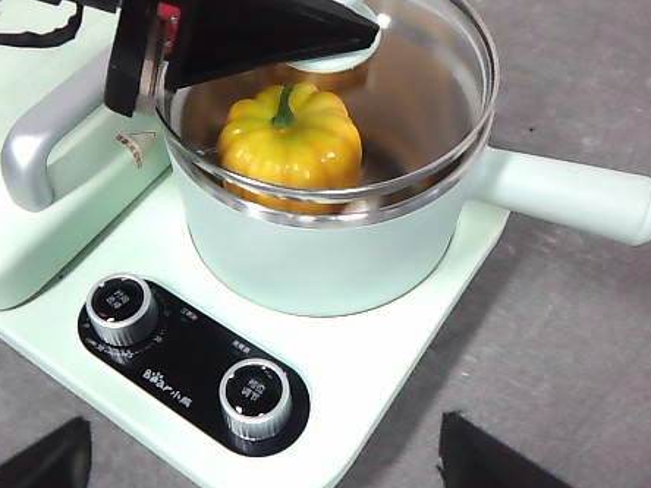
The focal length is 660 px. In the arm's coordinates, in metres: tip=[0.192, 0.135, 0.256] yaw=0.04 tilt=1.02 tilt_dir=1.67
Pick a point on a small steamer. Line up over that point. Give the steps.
Small steamer: at (326, 261)
Going straight down, the gripper lands: below the image
Gap right in the image ≈ 0.018 m
Gap up in the image ≈ 0.138 m
Image right, in the arm's axes = (cos(yaw), sin(yaw)) = (cos(0.04), sin(0.04)) = (0.999, 0.040)
Image up, in the arm's axes = (-sin(yaw), cos(yaw)) = (-0.040, 0.999)
Move = gap right × image right + gap up × image up = 0.018 × (0.999, 0.040) + 0.138 × (-0.040, 0.999) = (0.012, 0.139) m
Target = tip + move = (0.192, 0.135) + (0.012, 0.139) = (0.204, 0.274) m
Distance to move = √(0.012² + 0.139²) = 0.140 m
Already lined up (within 0.02 m)? 0.140 ≥ 0.02, so no
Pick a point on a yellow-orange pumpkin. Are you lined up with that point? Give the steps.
Yellow-orange pumpkin: at (291, 135)
Going straight down, the gripper lands: below the image
Gap right in the image ≈ 0.004 m
Gap up in the image ≈ 0.219 m
Image right, in the arm's axes = (cos(yaw), sin(yaw)) = (cos(0.04), sin(0.04)) = (0.999, 0.040)
Image up, in the arm's axes = (-sin(yaw), cos(yaw)) = (-0.040, 0.999)
Move = gap right × image right + gap up × image up = 0.004 × (0.999, 0.040) + 0.219 × (-0.040, 0.999) = (-0.005, 0.219) m
Target = tip + move = (0.192, 0.135) + (-0.005, 0.219) = (0.187, 0.354) m
Distance to move = √((-0.005)² + 0.219²) = 0.219 m
Lined up (within 0.02 m)? 0.219 ≥ 0.02, so no
